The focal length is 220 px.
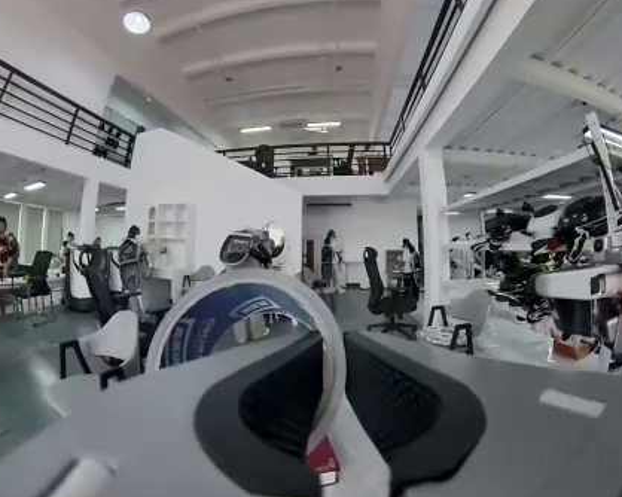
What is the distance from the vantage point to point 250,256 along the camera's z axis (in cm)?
232.6

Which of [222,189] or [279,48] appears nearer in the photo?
[222,189]

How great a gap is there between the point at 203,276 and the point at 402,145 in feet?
13.522

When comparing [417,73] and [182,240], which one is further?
[182,240]

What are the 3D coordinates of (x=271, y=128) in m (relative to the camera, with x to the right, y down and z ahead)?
(-1.655, -4.766, 8.219)

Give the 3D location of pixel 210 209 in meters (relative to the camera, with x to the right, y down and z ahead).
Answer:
(-1.853, -0.696, 3.942)

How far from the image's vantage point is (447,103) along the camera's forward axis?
5.507 feet

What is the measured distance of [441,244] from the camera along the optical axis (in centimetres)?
251.9

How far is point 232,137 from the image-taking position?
8713mm

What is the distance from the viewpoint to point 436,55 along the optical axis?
1.994 m

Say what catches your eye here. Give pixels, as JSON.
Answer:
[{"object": "tape roll", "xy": [212, 326]}]

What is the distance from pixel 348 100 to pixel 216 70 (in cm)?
446.4

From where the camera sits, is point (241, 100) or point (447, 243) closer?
point (447, 243)

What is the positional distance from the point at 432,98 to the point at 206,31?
19.896 ft

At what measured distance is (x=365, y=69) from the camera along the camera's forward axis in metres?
5.226

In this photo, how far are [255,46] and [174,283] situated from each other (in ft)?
20.315

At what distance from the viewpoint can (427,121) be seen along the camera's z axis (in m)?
2.211

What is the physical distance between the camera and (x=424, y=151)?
8.354 ft
